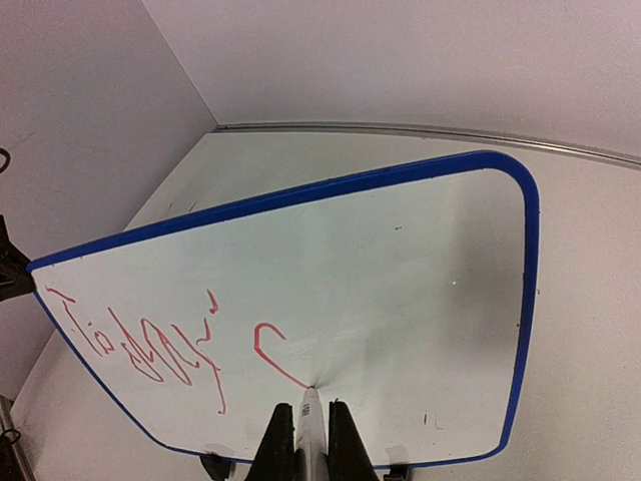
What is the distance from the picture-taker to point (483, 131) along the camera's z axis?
41.8 centimetres

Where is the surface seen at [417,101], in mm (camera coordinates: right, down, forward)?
(151, -203, 455)

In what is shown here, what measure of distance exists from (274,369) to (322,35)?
0.454m

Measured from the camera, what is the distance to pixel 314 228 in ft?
0.408

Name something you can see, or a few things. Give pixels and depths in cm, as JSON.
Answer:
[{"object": "hooked stroke", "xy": [257, 340], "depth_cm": 16.2}, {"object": "white marker", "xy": [312, 426], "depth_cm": 8.1}]

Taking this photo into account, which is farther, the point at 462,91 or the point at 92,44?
the point at 92,44

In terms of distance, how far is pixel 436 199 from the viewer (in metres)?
0.110

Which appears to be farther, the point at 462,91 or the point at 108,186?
the point at 108,186

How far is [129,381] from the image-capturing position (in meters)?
0.216

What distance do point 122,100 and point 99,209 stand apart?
0.212 metres

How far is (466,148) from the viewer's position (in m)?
0.404

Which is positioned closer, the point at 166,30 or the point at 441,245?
the point at 441,245

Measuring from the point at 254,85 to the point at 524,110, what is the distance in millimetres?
458

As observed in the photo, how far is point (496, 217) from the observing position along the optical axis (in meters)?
0.108

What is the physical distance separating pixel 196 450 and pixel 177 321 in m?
0.172

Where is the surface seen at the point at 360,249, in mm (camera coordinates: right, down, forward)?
(17, 2, 125)

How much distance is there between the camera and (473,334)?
135 mm

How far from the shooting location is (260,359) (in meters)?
0.169
